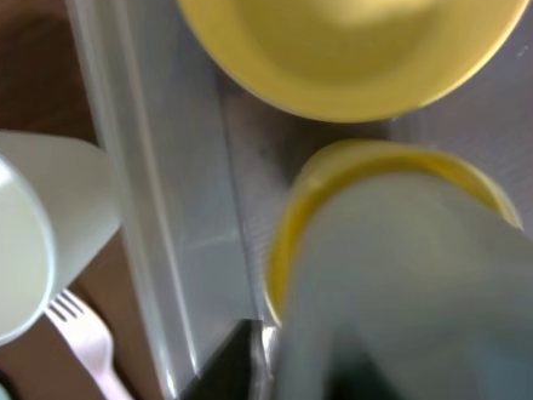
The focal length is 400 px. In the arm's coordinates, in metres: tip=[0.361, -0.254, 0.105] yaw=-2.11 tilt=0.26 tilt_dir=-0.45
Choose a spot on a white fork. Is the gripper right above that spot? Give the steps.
White fork: at (76, 320)
Where the gripper would land: (288, 223)
Error right in the picture ≈ -0.118 m
Error up in the picture ≈ -0.059 m
Picture right, in the arm's axes = (cos(yaw), sin(yaw)) = (cos(-2.11), sin(-2.11)) = (-0.513, -0.858)
Picture up, in the arm's axes = (-sin(yaw), cos(yaw)) = (0.858, -0.513)
Move = error right · picture right + error up · picture up = -0.118 · (-0.513, -0.858) + (-0.059) · (0.858, -0.513) = (0.010, 0.132) m
New position = tip + move = (0.361, -0.254) + (0.010, 0.132) = (0.371, -0.122) m
Distance to move = √(0.010² + 0.132²) = 0.132 m
Lined up (within 0.02 m)? 0.132 ≥ 0.02, so no
